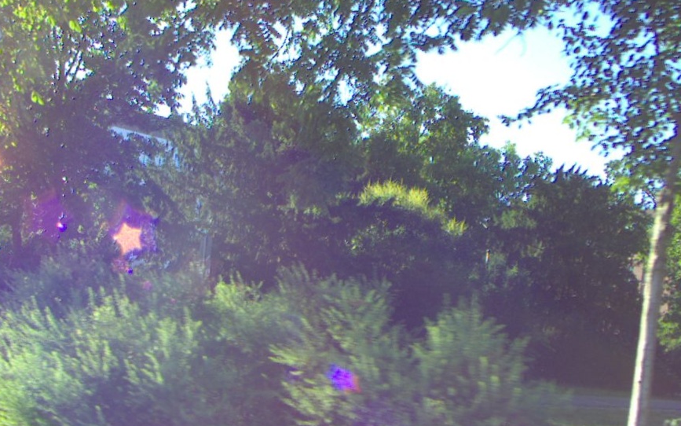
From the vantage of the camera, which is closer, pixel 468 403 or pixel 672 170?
pixel 468 403

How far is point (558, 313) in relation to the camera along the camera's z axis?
36085 mm

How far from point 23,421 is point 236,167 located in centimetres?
2026

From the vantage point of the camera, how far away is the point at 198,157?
2345 centimetres

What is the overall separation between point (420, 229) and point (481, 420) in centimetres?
2391

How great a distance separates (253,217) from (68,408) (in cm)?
1993

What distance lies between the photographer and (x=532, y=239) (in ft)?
132

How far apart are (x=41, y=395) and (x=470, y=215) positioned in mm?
35622

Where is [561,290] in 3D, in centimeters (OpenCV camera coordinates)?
(1031, 368, 3923)

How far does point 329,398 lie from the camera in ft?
12.9

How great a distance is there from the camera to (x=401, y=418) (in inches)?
147

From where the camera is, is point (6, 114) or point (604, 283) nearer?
point (6, 114)

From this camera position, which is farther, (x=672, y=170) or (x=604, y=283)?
(x=604, y=283)

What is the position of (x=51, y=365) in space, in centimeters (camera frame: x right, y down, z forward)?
(-182, 91, 465)

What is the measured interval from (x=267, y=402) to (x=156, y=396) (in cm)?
169

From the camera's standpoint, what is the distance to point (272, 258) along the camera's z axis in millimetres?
21833

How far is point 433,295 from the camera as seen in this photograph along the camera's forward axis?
84.8ft

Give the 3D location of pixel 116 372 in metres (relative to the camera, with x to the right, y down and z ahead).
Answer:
(-1.31, 0.90, 4.39)

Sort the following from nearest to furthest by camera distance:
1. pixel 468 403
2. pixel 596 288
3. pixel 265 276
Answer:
1. pixel 468 403
2. pixel 265 276
3. pixel 596 288

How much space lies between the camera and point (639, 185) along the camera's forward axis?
6536 millimetres

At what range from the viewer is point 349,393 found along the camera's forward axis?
388 cm

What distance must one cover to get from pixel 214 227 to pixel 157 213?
1.82m

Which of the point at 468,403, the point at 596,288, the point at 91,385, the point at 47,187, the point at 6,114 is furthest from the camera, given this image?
the point at 596,288
